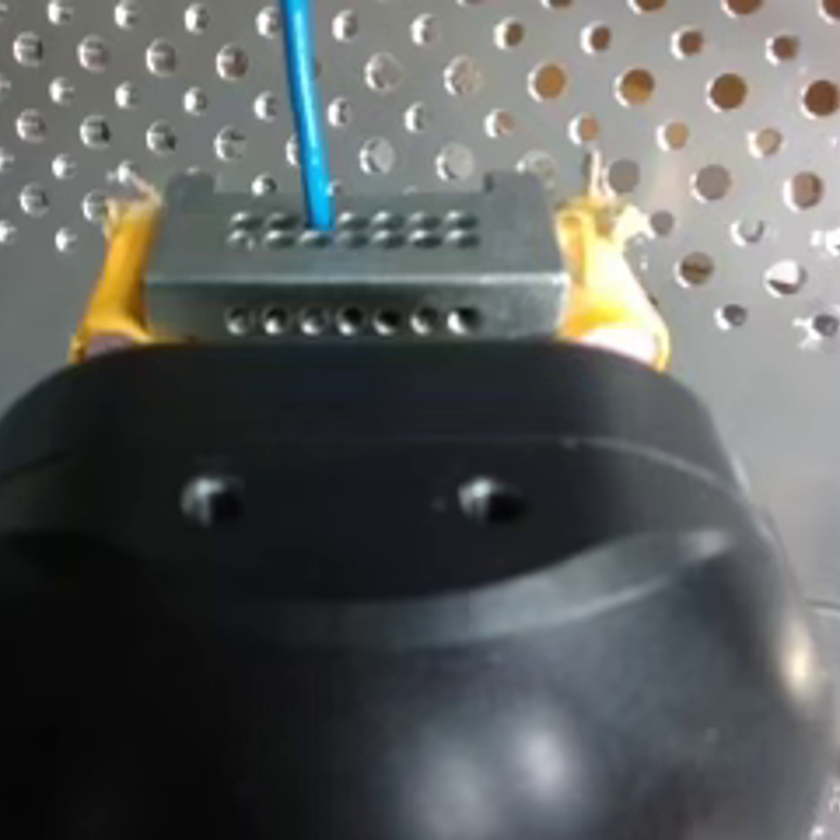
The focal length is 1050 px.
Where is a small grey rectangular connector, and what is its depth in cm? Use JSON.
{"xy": [435, 267], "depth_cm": 11.8}
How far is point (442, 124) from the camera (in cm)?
26.0
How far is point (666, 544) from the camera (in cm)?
7.3
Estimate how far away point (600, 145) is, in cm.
25.0
